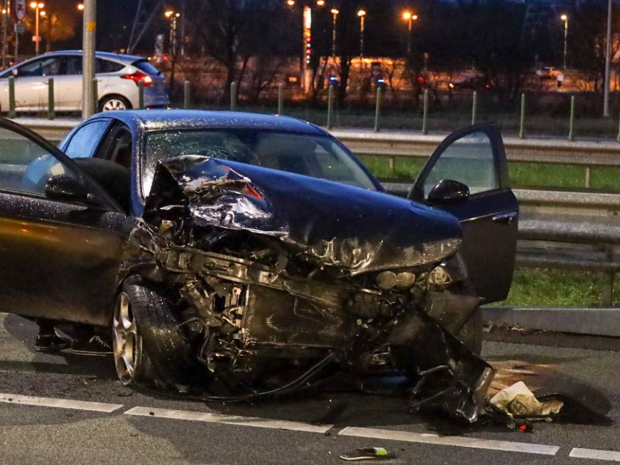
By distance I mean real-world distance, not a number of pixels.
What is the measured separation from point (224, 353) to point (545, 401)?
5.06 feet

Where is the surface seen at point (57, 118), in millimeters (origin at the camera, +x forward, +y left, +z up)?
(27894, 5313, 2403)

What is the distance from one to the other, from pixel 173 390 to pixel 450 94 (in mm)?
38715

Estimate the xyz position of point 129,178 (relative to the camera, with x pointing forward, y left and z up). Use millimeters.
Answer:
(7325, 993, 297)

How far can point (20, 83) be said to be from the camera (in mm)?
28082

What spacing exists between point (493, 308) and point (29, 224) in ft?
10.4

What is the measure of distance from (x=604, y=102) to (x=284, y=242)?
36893mm

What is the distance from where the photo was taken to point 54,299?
7.08 meters

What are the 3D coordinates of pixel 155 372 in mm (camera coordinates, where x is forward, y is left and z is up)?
(6490, 753, -683)

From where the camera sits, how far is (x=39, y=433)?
5.87m

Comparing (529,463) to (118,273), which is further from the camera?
(118,273)

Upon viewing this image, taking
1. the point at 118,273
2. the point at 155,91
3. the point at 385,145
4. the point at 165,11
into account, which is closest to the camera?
the point at 118,273

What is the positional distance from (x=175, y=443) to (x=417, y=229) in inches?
55.7

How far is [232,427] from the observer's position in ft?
19.7

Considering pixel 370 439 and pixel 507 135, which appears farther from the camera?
pixel 507 135

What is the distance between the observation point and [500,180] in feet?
25.4

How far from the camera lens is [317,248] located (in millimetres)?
5801

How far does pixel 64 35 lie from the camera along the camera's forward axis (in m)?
73.8

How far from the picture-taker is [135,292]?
6546 mm

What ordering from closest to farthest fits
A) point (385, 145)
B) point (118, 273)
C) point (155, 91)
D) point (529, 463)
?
point (529, 463), point (118, 273), point (385, 145), point (155, 91)

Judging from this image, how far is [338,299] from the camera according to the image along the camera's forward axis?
6.06 m

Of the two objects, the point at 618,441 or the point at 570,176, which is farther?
the point at 570,176

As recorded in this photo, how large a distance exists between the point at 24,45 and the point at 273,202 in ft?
238
